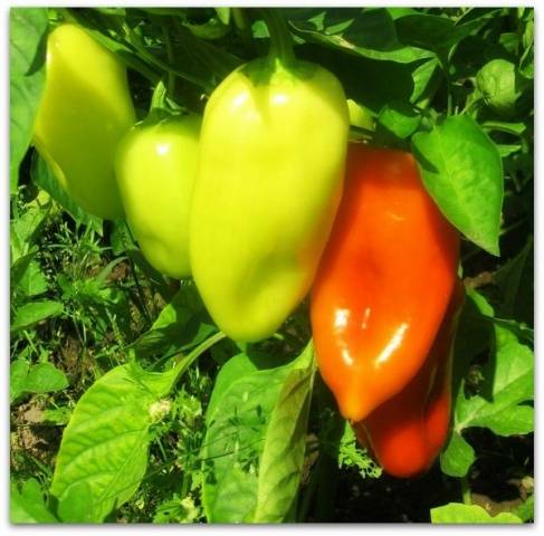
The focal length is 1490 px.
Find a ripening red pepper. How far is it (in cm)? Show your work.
Location: (382, 280)
Opposite edges: (362, 419), (398, 151)
Size in the image = √((398 - 362)² + (419 - 151)²) = 270 px
Physical size ≈ 12.4 cm
Distance from the camera = focal length · physical size / size in the image = 1490 · 12.4 / 270 = 68.4 cm
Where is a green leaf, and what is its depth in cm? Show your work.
Location: (25, 79)
Opposite edges: (13, 191), (31, 8)
Size in the image = √((31 - 13)² + (191 - 8)²) = 184 px
Physical size ≈ 7.4 cm
Distance from the camera = focal length · physical size / size in the image = 1490 · 7.4 / 184 = 59.9 cm
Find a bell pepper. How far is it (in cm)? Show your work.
Location: (266, 189)
Opposite edges: (239, 338), (273, 10)
Size in the image = √((273 - 239)² + (338 - 10)²) = 330 px
Physical size ≈ 13.9 cm
Distance from the camera = focal length · physical size / size in the image = 1490 · 13.9 / 330 = 62.8 cm
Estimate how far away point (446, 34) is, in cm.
65.5
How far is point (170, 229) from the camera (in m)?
0.676
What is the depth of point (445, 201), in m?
0.634
